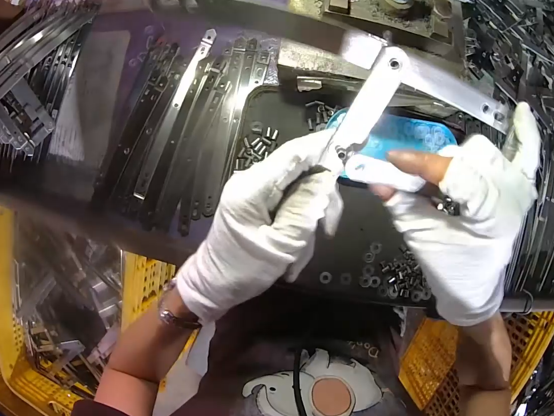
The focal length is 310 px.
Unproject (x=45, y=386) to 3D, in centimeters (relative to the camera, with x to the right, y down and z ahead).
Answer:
(-63.7, 52.9, 58.8)

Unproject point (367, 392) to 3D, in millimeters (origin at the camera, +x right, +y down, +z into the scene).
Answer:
(88, 173, 245)

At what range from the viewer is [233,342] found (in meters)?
0.35

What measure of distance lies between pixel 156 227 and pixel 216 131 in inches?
5.81

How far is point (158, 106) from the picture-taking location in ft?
1.20

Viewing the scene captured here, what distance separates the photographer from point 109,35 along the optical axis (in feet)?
1.20

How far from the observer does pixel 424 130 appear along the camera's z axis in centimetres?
29.2

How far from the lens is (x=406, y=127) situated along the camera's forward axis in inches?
11.67

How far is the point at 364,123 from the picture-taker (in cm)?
14.7

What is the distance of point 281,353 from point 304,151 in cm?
23.2

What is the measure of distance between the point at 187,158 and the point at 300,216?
0.796 feet

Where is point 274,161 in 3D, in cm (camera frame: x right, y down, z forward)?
(-0.1, -2.5, 16.5)

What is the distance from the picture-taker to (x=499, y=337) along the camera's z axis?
20.2 cm

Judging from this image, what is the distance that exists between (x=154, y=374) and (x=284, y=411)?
0.14 m

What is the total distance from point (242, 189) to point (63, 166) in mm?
374

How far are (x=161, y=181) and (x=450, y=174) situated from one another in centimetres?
33.5

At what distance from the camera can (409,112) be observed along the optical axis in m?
0.29

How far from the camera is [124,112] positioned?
1.225ft
